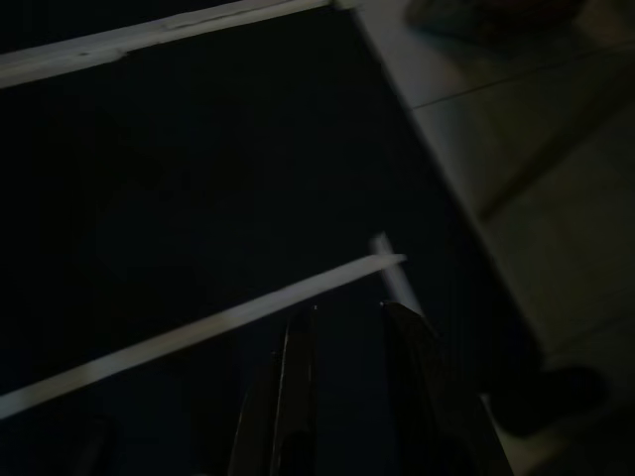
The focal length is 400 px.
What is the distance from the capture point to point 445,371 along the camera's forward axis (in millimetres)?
77

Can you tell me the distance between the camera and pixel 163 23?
0.493m

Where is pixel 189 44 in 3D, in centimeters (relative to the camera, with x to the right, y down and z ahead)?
(-15.8, -23.1, 48.8)

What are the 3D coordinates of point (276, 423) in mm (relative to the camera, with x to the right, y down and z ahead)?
(-7, 32, 68)

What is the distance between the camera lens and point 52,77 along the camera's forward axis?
1.517 feet

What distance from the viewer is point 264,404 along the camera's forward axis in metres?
0.072

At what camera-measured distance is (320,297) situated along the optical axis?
0.412 meters

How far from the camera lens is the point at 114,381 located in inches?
15.01

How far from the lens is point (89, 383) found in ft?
1.246

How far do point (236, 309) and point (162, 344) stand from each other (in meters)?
0.079

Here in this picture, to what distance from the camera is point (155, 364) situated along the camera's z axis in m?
0.388

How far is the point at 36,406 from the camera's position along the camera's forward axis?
372 mm

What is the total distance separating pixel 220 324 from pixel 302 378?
1.130 ft

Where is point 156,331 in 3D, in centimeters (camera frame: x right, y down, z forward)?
(-16.1, 9.8, 39.7)

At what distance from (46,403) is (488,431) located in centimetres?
43.5

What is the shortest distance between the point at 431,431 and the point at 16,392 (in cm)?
44.7
